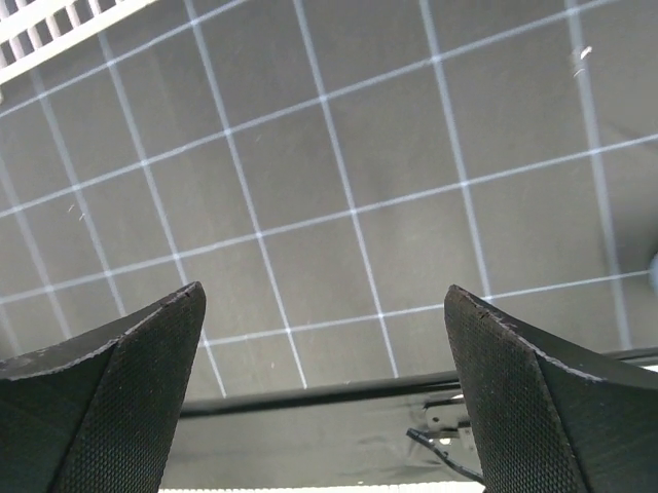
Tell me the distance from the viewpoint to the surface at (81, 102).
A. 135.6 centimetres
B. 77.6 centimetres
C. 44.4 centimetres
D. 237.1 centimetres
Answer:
C
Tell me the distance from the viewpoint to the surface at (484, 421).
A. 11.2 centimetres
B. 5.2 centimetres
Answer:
A
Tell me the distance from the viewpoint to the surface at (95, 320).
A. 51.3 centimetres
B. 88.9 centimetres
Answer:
A
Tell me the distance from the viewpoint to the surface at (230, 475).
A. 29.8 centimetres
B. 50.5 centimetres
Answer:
B
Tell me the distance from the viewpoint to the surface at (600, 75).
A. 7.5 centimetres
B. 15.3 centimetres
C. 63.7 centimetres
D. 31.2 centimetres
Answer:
D
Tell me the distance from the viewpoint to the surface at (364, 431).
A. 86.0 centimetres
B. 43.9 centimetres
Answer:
B
